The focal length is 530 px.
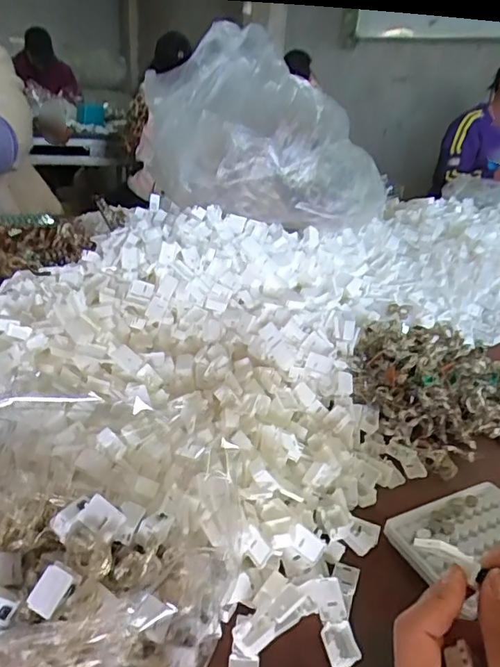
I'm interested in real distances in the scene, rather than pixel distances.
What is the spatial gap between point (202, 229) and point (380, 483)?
38.0cm

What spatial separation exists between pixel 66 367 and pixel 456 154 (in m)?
1.978

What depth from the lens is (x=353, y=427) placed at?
21.37 inches

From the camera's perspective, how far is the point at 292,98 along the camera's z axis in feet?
2.316

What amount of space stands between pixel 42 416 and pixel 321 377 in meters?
0.284

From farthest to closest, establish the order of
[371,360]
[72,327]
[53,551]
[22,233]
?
[22,233], [371,360], [72,327], [53,551]

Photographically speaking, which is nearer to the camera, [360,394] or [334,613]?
[334,613]

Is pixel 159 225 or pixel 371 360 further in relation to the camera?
pixel 159 225

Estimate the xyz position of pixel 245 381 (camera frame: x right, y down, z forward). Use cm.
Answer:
(-0.5, 4.9, 53.6)

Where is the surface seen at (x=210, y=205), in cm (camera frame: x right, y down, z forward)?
(-5.1, -16.7, 68.3)

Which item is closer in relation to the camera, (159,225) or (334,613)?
(334,613)

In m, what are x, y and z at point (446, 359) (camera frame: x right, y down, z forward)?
(0.247, 0.033, 0.659)

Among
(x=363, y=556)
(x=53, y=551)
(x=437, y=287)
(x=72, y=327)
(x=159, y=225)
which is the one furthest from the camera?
(x=437, y=287)

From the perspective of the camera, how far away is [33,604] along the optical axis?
29.5 centimetres

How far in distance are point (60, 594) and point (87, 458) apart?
5.98 inches

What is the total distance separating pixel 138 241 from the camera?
661 mm

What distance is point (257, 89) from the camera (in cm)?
71.2

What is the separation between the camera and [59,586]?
298 mm

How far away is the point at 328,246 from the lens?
2.318 feet

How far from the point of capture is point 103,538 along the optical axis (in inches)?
12.75

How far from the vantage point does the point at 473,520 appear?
17.98 inches

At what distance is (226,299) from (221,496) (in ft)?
0.946

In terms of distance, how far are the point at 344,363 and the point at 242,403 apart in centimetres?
16.8
